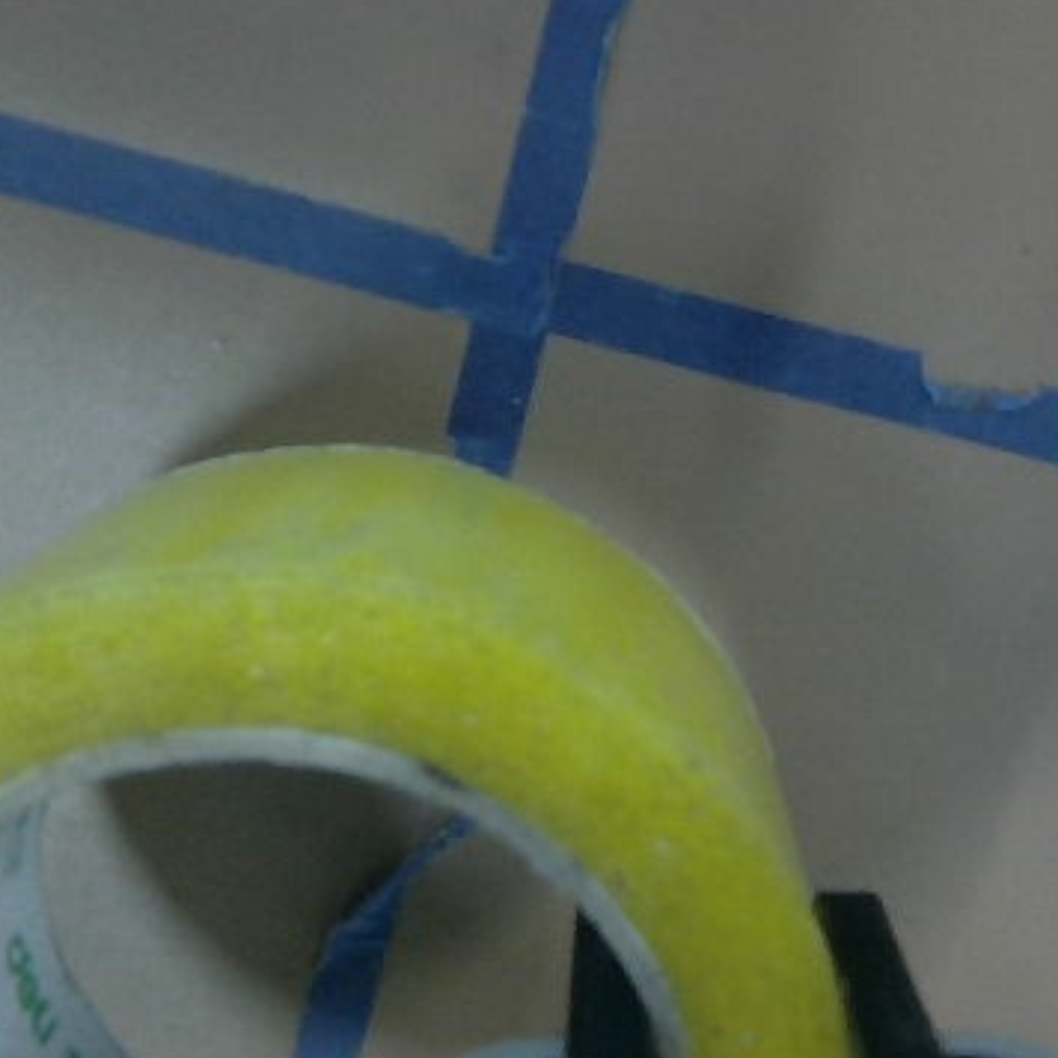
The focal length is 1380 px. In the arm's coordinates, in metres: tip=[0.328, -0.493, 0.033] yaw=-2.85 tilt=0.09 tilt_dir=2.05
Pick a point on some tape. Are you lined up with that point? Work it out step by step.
Tape: pixel (393, 616)
Going straight down, the gripper lands at: (729, 982)
Error right in the image ≈ -0.032 m
Error up in the image ≈ 0.052 m
Image right, in the arm's axes = (cos(yaw), sin(yaw)) = (cos(-2.85), sin(-2.85)) = (-0.958, -0.287)
Image up, in the arm's axes = (-sin(yaw), cos(yaw)) = (0.287, -0.958)
Move = error right * image right + error up * image up = -0.032 * (-0.958, -0.287) + 0.052 * (0.287, -0.958) = (0.046, -0.041) m
Goal = tip + move = (0.328, -0.493) + (0.046, -0.041) = (0.374, -0.534) m
Distance to move = sqrt(0.046^2 + (-0.041)^2) = 0.062 m
Lined up (within 0.02 m)? 0.062 >= 0.02, so no
